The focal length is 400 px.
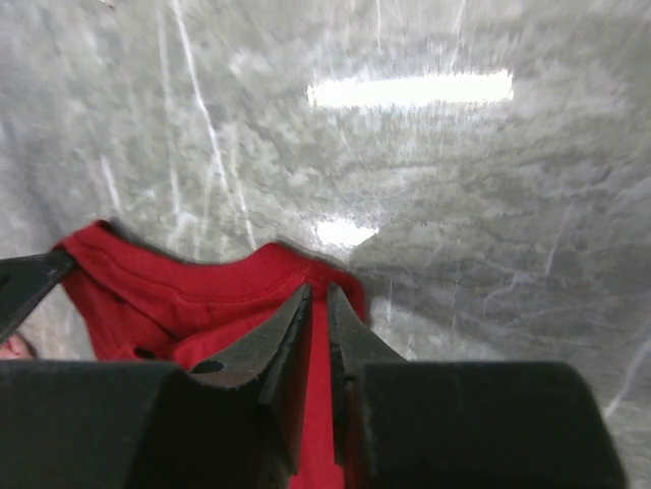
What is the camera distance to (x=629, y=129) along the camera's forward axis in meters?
0.094

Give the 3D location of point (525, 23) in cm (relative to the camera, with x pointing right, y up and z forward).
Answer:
(4.7, 5.4, 9.7)

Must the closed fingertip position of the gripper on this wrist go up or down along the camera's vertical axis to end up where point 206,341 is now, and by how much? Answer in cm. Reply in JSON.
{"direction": "down", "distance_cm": 3.5}

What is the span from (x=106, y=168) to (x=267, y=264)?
0.127 m

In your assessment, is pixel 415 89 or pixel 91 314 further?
pixel 91 314

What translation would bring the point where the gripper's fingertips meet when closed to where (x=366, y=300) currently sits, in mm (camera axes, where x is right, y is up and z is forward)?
(18, -4, 7)

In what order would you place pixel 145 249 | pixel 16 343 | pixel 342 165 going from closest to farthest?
pixel 342 165 → pixel 145 249 → pixel 16 343

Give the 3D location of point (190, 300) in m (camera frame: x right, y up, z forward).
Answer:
(-0.078, -0.031, 0.217)

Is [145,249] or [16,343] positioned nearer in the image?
[145,249]

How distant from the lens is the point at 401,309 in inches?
5.85

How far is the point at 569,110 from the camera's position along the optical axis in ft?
0.324

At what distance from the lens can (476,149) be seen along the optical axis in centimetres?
11.4

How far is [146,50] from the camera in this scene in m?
0.176

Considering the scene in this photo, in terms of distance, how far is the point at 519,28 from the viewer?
0.323 feet

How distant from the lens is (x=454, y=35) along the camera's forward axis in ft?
0.352

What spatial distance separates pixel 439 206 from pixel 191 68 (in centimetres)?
11.7

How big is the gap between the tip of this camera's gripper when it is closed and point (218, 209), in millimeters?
70

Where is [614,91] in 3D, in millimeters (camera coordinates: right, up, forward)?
(66, 35, 93)

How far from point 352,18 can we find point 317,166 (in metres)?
0.049

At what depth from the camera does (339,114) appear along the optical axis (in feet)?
0.442

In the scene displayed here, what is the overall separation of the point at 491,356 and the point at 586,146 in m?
0.073

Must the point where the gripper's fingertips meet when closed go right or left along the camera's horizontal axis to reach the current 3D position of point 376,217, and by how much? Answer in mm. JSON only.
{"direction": "right", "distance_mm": 20}

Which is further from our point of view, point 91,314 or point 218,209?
point 91,314

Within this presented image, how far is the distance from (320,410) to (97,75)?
201mm

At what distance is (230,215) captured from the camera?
183 mm

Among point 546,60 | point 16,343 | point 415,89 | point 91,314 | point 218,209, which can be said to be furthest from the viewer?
point 16,343

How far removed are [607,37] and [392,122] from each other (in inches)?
2.26
